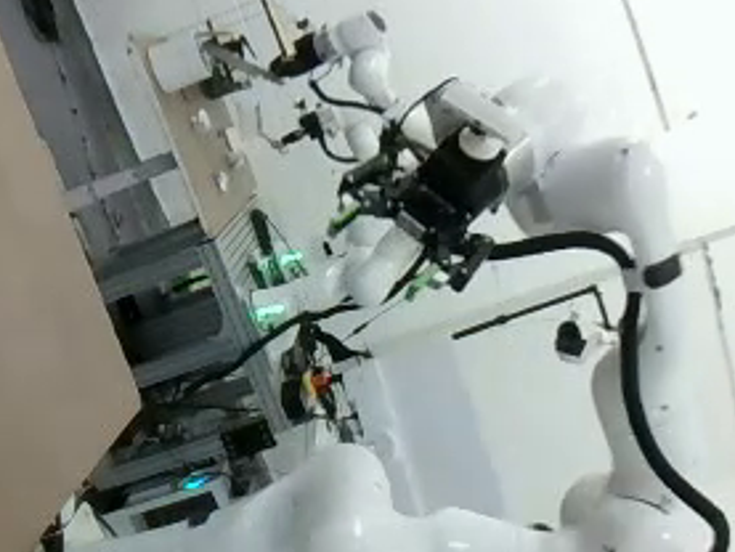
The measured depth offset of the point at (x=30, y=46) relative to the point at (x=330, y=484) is nine feet.
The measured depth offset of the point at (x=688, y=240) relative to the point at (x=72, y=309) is eleven feet.
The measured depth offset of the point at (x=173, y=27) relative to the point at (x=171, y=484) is five feet.
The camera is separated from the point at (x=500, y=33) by fourteen feet.
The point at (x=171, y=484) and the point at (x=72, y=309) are seven feet apart.
